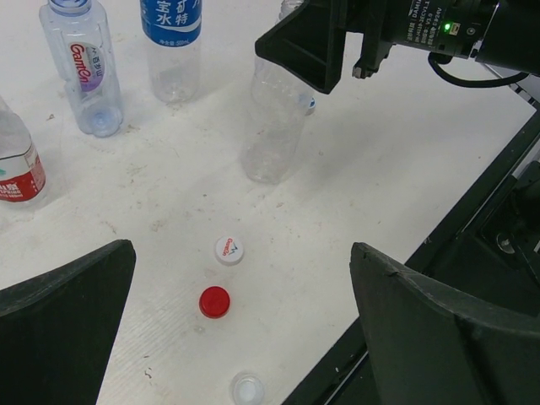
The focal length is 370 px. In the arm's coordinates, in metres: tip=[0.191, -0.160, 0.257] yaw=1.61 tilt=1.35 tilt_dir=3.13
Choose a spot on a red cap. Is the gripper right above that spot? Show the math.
Red cap: at (214, 301)
Spot straight below the gripper: (194, 331)
Offset right in the picture ≈ 0.018 m
Offset up in the picture ≈ 0.029 m
Picture right, in the arm's axes = (cos(yaw), sin(yaw)) = (cos(1.61), sin(1.61)) = (-0.039, 0.999)
Picture up, in the arm's axes = (-sin(yaw), cos(yaw)) = (-0.999, -0.039)
Move = offset right × picture right + offset up × picture up = 0.018 × (-0.039, 0.999) + 0.029 × (-0.999, -0.039) = (-0.030, 0.017) m
Goal = tip + move = (0.191, -0.160) + (-0.030, 0.017) = (0.161, -0.143) m
Distance to move = √((-0.030)² + 0.017²) = 0.034 m
Lined up (within 0.02 m)? 0.034 ≥ 0.02, so no
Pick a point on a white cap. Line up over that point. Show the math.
White cap: at (229, 250)
Spot straight below the gripper: (194, 331)
Offset right in the picture ≈ 0.030 m
Offset up in the picture ≈ 0.086 m
Picture right, in the arm's axes = (cos(yaw), sin(yaw)) = (cos(1.61), sin(1.61)) = (-0.039, 0.999)
Picture up, in the arm's axes = (-sin(yaw), cos(yaw)) = (-0.999, -0.039)
Move = offset right × picture right + offset up × picture up = 0.030 × (-0.039, 0.999) + 0.086 × (-0.999, -0.039) = (-0.087, 0.027) m
Goal = tip + move = (0.191, -0.160) + (-0.087, 0.027) = (0.104, -0.133) m
Distance to move = √((-0.087)² + 0.027²) = 0.091 m
Already lined up (within 0.02 m)? 0.091 ≥ 0.02, so no
